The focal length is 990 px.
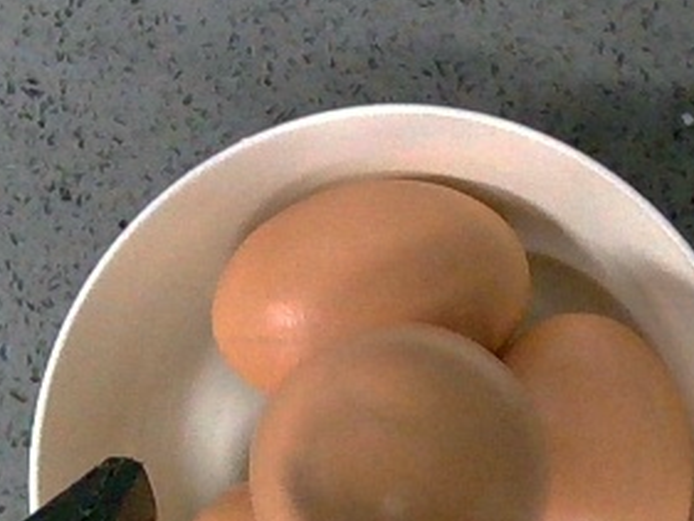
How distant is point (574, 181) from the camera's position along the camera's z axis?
0.535 feet

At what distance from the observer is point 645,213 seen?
0.15m

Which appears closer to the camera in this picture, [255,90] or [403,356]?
[403,356]

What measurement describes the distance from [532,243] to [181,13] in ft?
0.32

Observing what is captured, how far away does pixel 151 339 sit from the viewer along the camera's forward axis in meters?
0.18

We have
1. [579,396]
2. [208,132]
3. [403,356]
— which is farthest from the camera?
[208,132]

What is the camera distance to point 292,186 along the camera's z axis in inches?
6.84

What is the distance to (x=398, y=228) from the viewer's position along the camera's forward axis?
167mm

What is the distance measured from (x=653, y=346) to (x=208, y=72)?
114 mm

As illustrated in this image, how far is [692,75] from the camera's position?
20.5 cm

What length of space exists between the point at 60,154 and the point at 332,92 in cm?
6.1

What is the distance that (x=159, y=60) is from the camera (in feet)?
0.73

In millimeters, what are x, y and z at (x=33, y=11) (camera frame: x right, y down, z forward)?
(-70, -56, 231)

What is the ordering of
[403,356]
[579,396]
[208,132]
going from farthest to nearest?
1. [208,132]
2. [579,396]
3. [403,356]

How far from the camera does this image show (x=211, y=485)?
0.19 metres

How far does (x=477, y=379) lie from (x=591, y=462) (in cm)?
3.9

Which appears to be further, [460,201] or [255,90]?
[255,90]

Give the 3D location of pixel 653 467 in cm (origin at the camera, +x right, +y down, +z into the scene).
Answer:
(5.0, 3.4, 15.6)

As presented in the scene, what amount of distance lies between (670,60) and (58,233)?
137 millimetres

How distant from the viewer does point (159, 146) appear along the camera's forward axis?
22.0 cm

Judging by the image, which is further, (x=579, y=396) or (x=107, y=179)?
(x=107, y=179)

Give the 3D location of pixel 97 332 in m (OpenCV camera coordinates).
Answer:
(-0.041, 0.012, 0.170)
